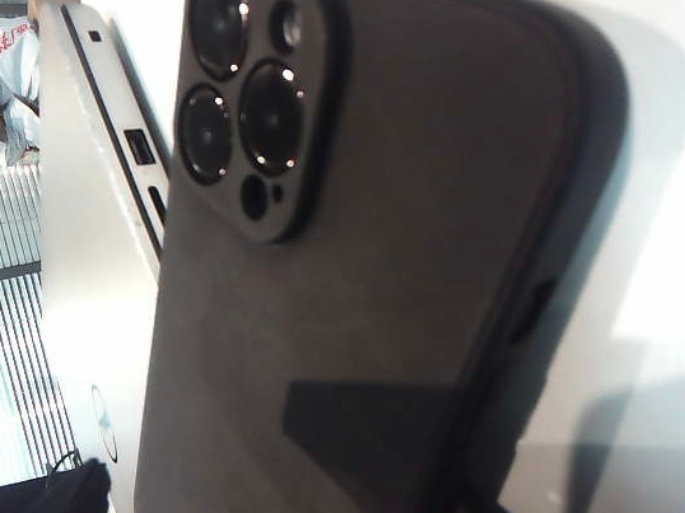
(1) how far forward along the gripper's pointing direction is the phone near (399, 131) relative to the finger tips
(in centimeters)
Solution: 0.5 centimeters.
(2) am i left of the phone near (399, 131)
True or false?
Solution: True.
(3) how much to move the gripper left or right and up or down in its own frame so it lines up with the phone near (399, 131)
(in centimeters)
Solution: 1.7 centimeters to the right; 5.8 centimeters up.
